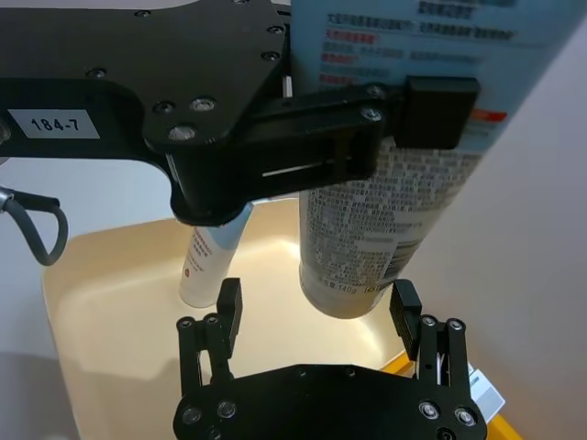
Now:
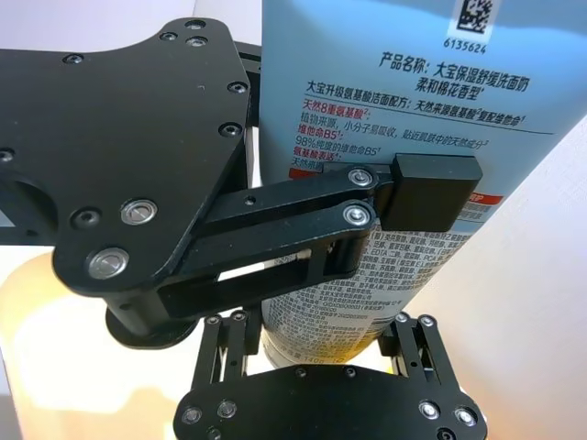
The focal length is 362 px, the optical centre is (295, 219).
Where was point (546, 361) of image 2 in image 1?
[564, 342]
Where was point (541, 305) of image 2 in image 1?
[558, 285]
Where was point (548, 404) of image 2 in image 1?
[567, 386]
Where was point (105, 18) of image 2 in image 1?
hidden
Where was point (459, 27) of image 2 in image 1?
out of view
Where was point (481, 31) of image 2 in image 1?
out of view
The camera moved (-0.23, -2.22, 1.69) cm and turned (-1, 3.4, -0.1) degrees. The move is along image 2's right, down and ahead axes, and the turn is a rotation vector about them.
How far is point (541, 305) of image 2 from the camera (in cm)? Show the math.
Match in image 1: (558, 285)
Lens distortion: small
With the camera's turn undone = (558, 285) rotated by (1, -3.4, 0.1) degrees = (526, 276)
Disparity in y = 276 - 305 = -29 px
Pixels from centre = 276 - 219 = 57 px
Depth = (focal length * move down - pixels from centre * move ahead) / disparity = (362 * (-2.22) - 57 * 1.69) / (-29) = (-803.64 - 96.33) / (-29) = -899.97 / (-29) = 31.0 cm
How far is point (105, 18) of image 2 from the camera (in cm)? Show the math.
Match in image 1: hidden, so can't triangulate
Depth by eye: about 54.9 cm
